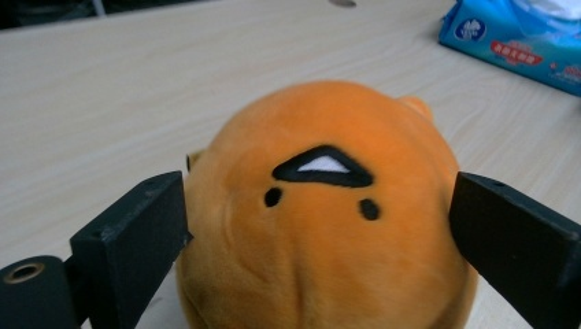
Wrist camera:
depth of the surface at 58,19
1.67 m or so.
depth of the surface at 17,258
0.16 m or so.
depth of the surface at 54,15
1.69 m or so.
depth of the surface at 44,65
0.28 m or so.
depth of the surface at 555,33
0.35 m or so.
